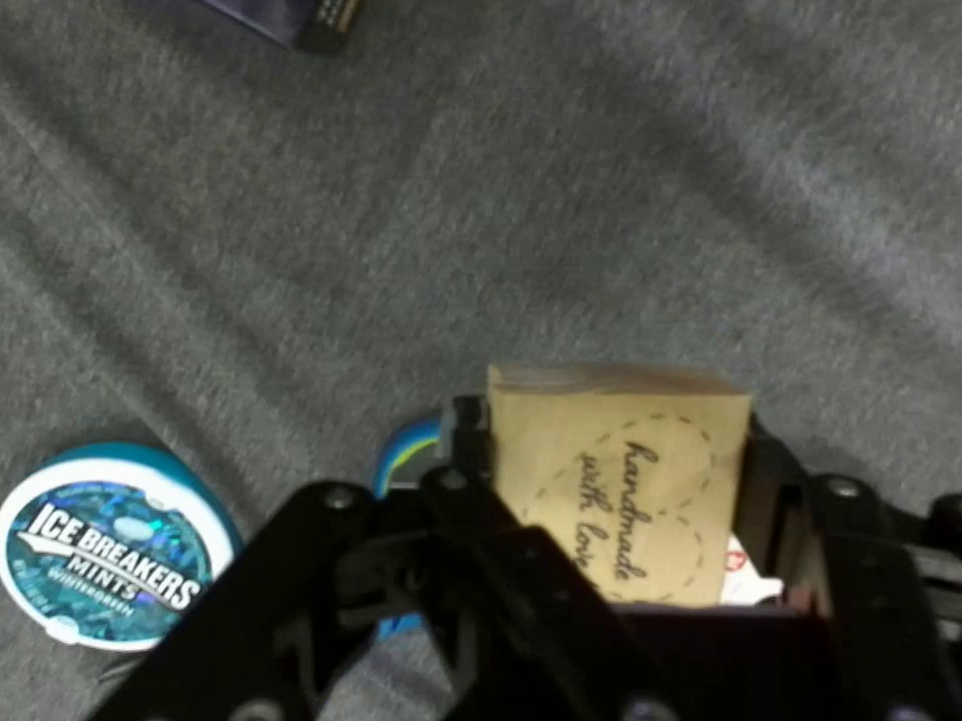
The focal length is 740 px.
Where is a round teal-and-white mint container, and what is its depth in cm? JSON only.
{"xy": [119, 560], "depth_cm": 24.4}
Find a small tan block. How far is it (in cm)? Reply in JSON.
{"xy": [623, 500], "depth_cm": 14.3}
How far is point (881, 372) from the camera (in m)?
0.246
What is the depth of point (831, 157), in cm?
21.8
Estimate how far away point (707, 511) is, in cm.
14.4
